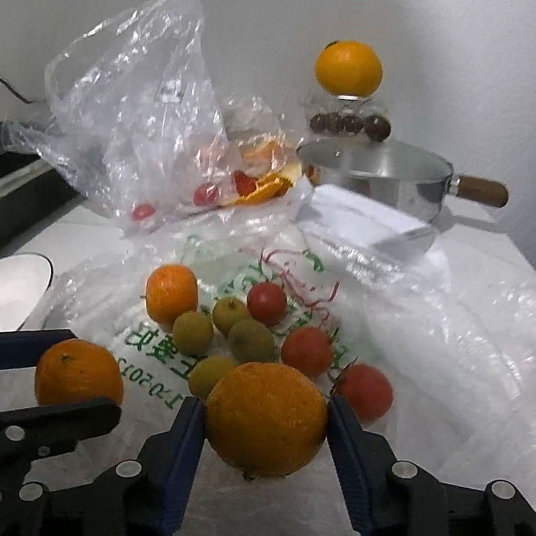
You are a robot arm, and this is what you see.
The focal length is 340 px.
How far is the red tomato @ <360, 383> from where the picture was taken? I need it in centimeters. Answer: Approximately 15.2 cm.
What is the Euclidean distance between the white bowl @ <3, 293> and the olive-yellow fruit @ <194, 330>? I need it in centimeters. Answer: I get 22.0 cm.
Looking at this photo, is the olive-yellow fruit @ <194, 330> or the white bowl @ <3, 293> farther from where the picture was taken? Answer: The white bowl is further.
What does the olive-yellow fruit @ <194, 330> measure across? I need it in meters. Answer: roughly 0.025 m
